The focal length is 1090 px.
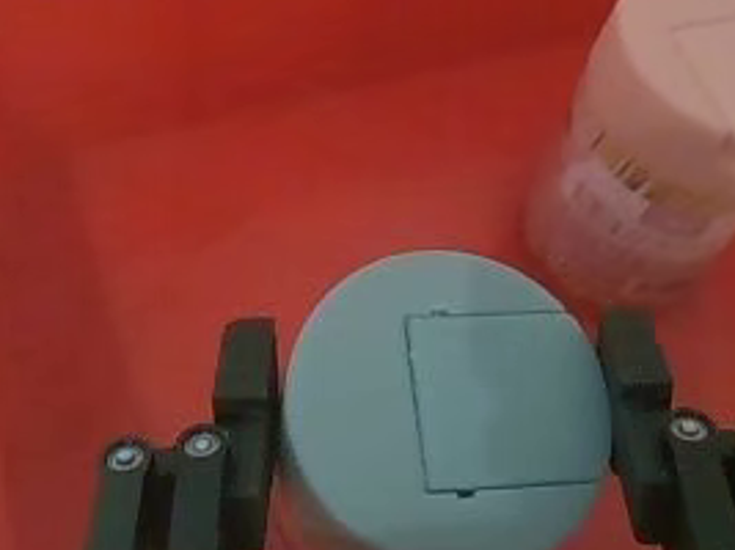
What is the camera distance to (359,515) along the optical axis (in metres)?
0.158

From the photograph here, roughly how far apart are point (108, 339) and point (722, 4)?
15.2cm

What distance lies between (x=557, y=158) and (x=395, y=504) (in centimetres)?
11.1

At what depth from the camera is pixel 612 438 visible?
0.531 ft

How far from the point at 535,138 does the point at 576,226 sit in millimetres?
50

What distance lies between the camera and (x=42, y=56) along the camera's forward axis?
23.3 cm

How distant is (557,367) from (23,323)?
0.438 feet

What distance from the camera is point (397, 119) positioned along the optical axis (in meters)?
0.284

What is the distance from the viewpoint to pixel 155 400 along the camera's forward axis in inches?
9.63

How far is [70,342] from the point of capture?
9.74 inches

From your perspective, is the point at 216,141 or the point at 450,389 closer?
the point at 450,389

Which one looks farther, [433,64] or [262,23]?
[433,64]

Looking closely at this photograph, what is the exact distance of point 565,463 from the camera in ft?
0.527

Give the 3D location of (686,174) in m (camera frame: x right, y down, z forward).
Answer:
(0.063, -0.020, 0.212)

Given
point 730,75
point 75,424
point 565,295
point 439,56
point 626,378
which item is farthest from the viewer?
point 439,56

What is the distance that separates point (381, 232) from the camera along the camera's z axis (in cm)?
26.9

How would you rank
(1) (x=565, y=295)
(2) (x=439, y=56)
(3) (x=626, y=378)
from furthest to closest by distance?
(2) (x=439, y=56) → (1) (x=565, y=295) → (3) (x=626, y=378)

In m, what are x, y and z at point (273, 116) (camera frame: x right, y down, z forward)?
(-0.024, -0.041, 0.279)

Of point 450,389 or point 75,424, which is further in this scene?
point 75,424

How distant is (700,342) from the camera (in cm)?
26.6

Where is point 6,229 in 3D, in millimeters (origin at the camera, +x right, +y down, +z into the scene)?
(-84, -11, 256)

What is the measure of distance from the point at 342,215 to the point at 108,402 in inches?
2.79
